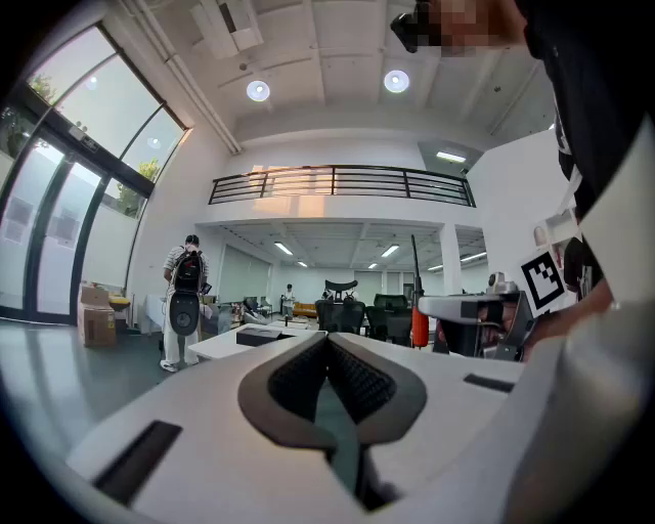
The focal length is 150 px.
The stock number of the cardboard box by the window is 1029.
Which is closer: the spot at [268, 210], the spot at [328, 122]?
spot at [268, 210]
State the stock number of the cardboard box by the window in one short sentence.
The stock number of the cardboard box by the window is 1029.
What distance separates the box seen at [259, 337] from the spot at [341, 139], in meters?
4.50
Let me know the depth of the spot at [332, 206]. [meters]
2.70
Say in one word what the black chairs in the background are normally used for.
Sitting
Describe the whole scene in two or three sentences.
This is a wide-angle view of a bright, high-ceilinged indoor space with white walls, tall windows on the left and a railed upper level. A person with a backpack stands on the left, and another person in dark clothing is close to the camera on the right. White tables, black chairs and more of the room can be seen beyond the black gripper in the foreground.
What's the distance to the box seen at [259, 337] from the camera position, in meters?
0.79
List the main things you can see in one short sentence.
I can see a white table, a black gripper, office chairs, cardboard boxes, tall windows, a balcony railing, ceiling lights and people.
